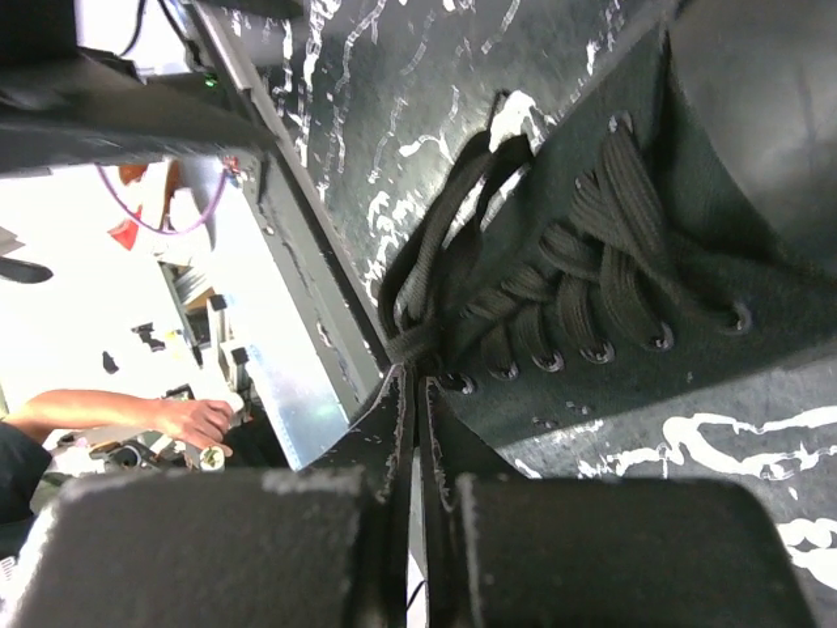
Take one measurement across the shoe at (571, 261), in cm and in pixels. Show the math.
Physical span ~ 9.6 cm
Opposite edges: (389, 355), (734, 179)
Apparent span = sqrt((734 - 389)**2 + (355 - 179)**2) = 387 px
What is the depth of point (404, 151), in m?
0.265
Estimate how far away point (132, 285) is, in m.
2.589
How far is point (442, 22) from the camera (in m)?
0.210
